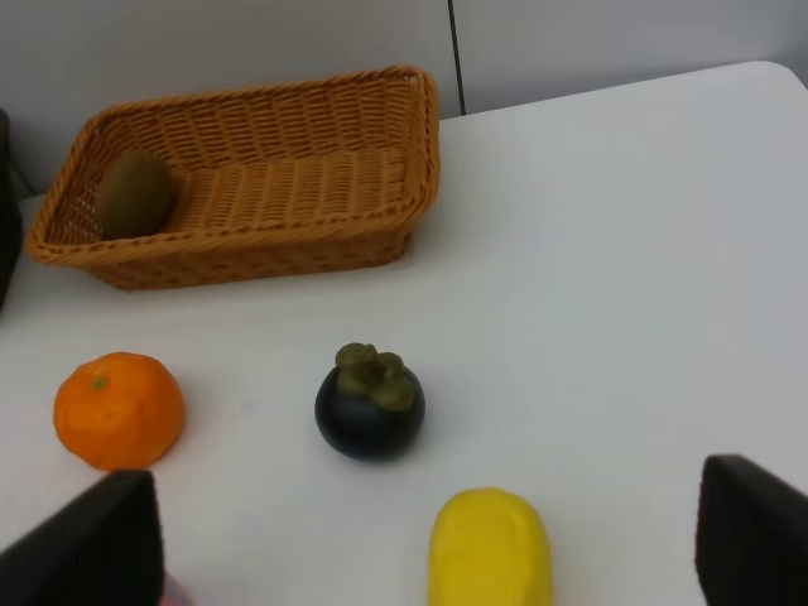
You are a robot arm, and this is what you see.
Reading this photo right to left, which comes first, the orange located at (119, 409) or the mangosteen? the mangosteen
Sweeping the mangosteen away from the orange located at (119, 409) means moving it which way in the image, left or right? right
